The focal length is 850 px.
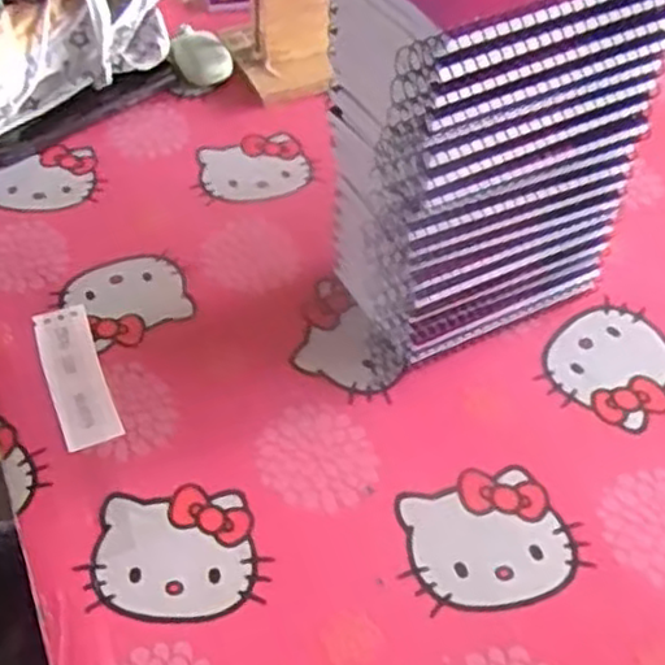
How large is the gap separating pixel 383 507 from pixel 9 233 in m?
0.318

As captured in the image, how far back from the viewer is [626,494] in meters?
0.446

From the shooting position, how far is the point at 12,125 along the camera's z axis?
2.018 ft

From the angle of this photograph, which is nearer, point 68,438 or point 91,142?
point 68,438

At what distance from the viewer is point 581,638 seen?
1.290 ft

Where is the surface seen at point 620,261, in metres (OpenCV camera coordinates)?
(0.178, -0.043, 0.557)

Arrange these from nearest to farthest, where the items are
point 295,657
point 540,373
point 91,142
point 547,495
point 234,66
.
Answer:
1. point 295,657
2. point 547,495
3. point 540,373
4. point 91,142
5. point 234,66

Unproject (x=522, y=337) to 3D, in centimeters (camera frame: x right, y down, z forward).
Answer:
(11.1, 0.3, 51.9)

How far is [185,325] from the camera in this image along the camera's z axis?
0.514 m

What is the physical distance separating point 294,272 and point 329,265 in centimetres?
2.4

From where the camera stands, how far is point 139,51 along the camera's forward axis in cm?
66.7

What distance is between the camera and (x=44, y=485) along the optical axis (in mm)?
435

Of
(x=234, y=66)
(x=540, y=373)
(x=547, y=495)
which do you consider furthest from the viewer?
(x=234, y=66)

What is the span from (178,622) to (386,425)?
0.507 feet

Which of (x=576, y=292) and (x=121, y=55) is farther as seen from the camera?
(x=121, y=55)

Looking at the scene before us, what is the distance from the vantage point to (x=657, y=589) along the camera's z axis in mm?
410

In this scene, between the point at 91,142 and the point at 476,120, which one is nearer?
the point at 476,120

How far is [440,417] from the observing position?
0.473 m

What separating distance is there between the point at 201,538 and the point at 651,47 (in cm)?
31.3

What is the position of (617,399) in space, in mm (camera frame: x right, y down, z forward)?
(156, 38, 487)

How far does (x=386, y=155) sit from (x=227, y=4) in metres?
0.452

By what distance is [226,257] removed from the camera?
55.6 cm

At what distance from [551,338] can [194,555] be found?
247mm
